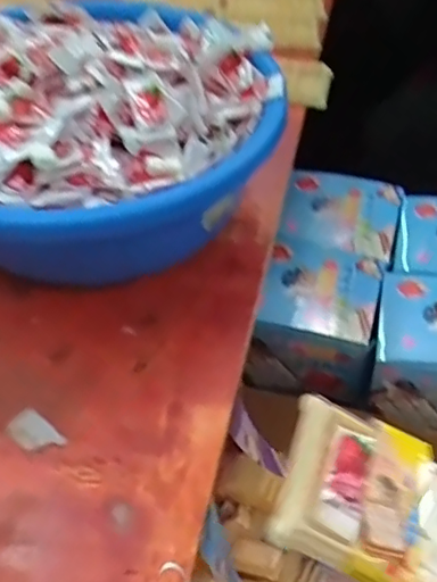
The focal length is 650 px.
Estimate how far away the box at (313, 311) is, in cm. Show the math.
Edges: (327, 249), (296, 393)
Real span ≈ 18.1 cm
Span in pixels = √((327 − 296)² + (393 − 249)²) = 147 px
Distance = focal length × real span / span in pixels = 650 × 18.1 / 147 = 80.0 cm
